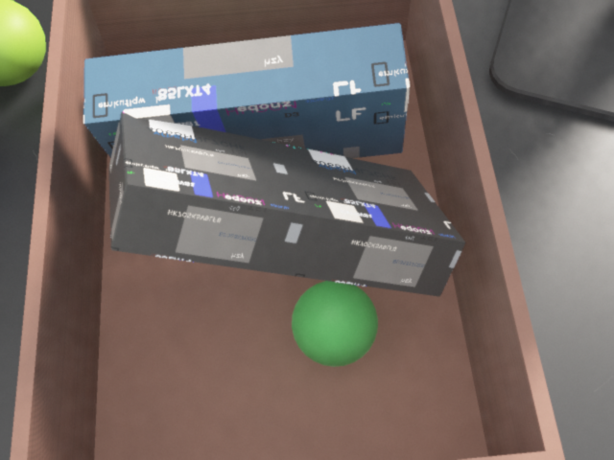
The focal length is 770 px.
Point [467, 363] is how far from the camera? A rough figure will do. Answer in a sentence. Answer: It's about 20 inches away.
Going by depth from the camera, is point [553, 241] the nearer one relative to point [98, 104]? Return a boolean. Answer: false
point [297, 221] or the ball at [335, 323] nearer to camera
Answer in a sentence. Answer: That would be point [297, 221].
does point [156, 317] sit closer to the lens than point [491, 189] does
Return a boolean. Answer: false
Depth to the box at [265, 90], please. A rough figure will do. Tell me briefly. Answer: Somewhere near 17 inches.
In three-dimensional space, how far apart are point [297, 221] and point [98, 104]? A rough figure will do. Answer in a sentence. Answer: My estimate is 5 inches.
